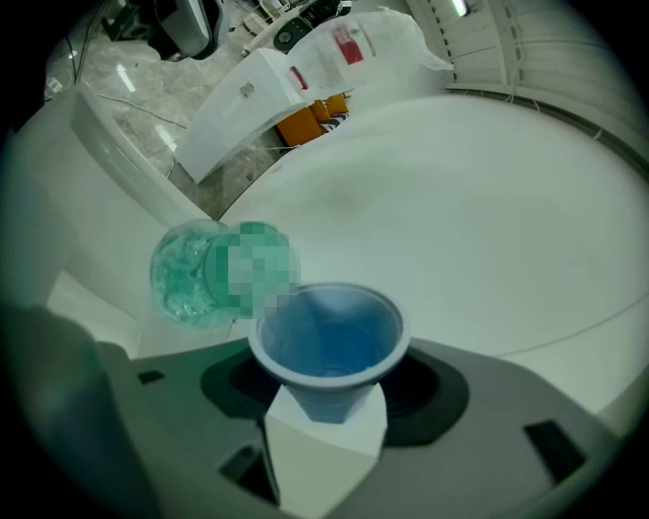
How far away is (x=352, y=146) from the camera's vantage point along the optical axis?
600 millimetres

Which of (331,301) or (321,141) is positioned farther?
(321,141)

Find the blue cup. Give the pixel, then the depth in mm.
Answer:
[328,341], 99 mm

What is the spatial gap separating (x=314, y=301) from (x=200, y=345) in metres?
0.263

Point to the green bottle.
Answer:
(204, 274)

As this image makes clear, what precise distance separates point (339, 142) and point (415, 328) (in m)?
0.982

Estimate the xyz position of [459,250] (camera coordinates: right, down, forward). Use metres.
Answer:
(0.157, -0.007, 0.148)

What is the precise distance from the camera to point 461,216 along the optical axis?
17.2 centimetres

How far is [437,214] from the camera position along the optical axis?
19.4 cm

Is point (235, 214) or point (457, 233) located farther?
point (235, 214)

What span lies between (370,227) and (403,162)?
0.814ft

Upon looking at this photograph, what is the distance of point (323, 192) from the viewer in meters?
0.395

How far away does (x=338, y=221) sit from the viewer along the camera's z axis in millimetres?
282

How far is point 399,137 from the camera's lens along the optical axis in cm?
47.8

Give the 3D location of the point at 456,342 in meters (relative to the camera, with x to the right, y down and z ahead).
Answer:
(0.114, 0.075, 0.101)

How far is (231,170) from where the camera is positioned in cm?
104.3

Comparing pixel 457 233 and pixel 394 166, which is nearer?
pixel 457 233

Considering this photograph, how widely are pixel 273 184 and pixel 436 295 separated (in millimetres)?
818

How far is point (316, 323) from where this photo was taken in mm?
98
